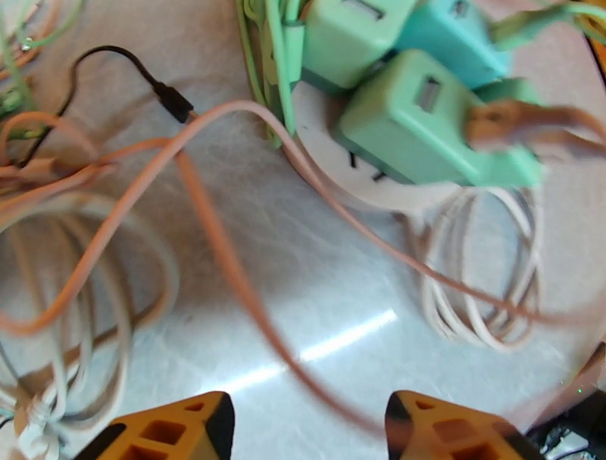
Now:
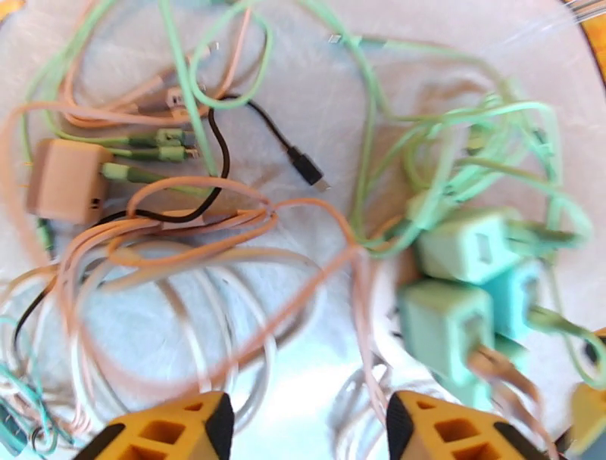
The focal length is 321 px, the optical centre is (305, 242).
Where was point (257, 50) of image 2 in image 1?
out of view
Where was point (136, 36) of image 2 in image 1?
out of view
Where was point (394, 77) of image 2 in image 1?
out of view
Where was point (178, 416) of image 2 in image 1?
on the gripper
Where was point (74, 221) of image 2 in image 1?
out of view
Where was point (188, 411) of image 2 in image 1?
on the gripper
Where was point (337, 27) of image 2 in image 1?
out of view
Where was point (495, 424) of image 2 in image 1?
on the gripper
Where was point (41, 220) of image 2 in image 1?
out of view
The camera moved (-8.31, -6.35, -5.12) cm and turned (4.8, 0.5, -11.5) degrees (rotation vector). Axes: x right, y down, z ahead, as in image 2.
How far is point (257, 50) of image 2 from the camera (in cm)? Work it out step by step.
In image 1: out of view, so can't triangulate
Depth by eye: about 16.1 cm
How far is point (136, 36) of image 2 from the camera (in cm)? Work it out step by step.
In image 1: out of view, so can't triangulate
Depth by eye: about 14.3 cm
